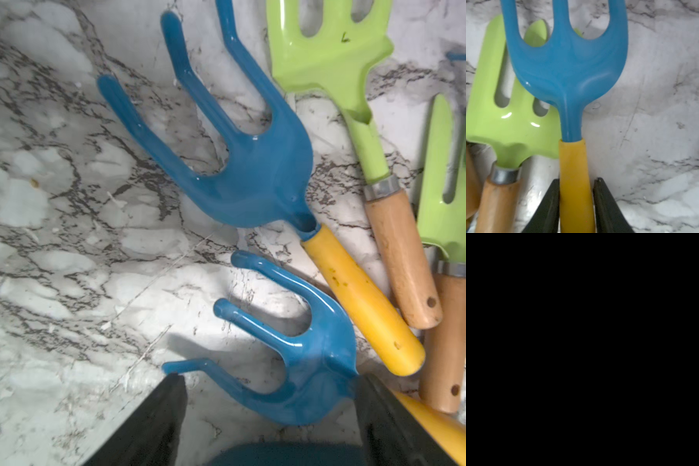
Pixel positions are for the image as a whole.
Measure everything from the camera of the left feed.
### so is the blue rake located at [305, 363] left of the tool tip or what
No

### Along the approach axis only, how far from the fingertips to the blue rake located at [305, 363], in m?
Roughly 0.039 m

